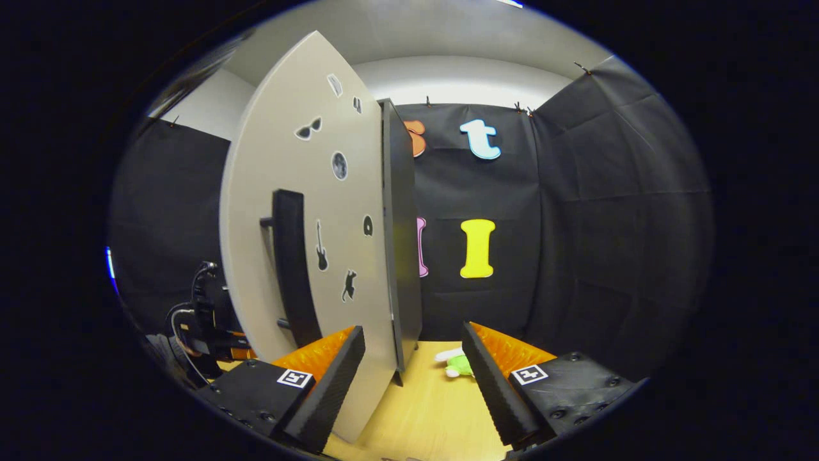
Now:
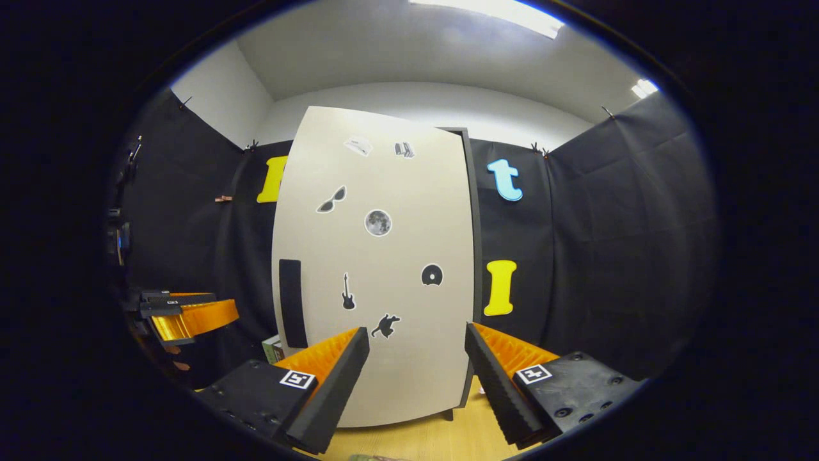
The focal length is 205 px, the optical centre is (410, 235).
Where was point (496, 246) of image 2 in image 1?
[474, 205]
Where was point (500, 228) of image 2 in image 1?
[477, 186]
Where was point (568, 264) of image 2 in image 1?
[556, 227]
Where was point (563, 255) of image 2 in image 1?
[551, 217]
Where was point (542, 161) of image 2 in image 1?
[526, 119]
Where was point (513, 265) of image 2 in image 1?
[491, 225]
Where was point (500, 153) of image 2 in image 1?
[476, 114]
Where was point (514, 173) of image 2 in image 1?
[491, 132]
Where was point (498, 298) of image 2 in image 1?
[475, 259]
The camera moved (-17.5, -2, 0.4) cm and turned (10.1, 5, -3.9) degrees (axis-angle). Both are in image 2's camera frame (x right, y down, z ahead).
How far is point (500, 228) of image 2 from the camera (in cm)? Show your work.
In image 1: (477, 186)
Lens distortion: too large to triangulate
Depth by eye ≈ 80.7 cm
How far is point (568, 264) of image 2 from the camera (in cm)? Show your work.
In image 1: (556, 227)
Lens distortion: too large to triangulate
Depth by eye ≈ 69.2 cm
